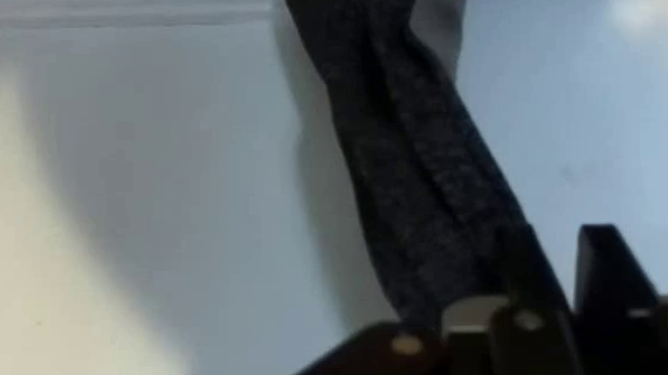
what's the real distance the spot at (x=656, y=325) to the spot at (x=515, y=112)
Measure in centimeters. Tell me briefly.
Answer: They're about 14.9 cm apart.
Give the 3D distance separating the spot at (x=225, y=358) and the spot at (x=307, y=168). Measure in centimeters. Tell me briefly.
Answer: Just about 6.6 cm.
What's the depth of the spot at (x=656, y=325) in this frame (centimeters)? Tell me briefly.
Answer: 12.4 cm or so.
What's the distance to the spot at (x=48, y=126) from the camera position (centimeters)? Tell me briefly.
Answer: The depth is 29.6 cm.
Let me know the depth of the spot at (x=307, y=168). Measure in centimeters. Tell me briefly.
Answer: Its depth is about 26.9 cm.
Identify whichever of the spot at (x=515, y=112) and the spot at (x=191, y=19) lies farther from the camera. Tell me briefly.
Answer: It's the spot at (x=191, y=19).
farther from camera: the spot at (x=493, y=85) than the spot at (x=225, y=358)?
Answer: yep
